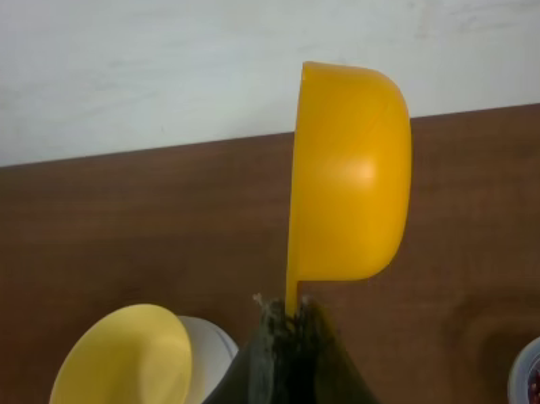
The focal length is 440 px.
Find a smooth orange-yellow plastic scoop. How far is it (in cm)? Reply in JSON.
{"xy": [352, 141], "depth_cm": 9.8}
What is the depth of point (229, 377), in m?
0.061
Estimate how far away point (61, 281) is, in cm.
52.6
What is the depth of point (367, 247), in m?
0.100
